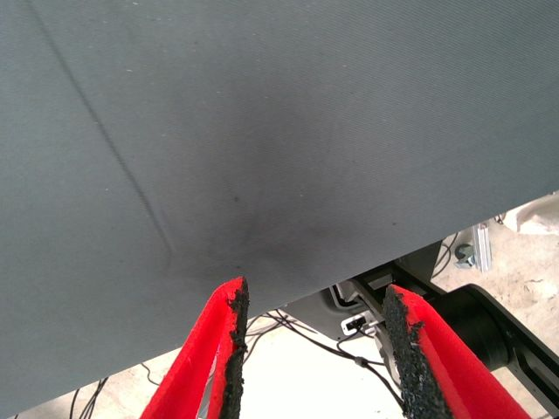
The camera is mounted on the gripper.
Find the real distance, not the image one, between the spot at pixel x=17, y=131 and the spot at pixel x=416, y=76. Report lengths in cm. 20.8 cm
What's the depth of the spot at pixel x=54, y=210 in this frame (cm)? Estimated at 17.9 cm.
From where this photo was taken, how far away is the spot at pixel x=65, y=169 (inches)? Somewhere near 6.8 in.
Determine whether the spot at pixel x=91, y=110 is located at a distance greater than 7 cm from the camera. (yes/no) yes
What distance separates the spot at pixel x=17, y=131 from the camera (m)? Around 0.162 m.
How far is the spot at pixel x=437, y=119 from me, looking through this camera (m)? Roughly 0.202 m from the viewpoint.
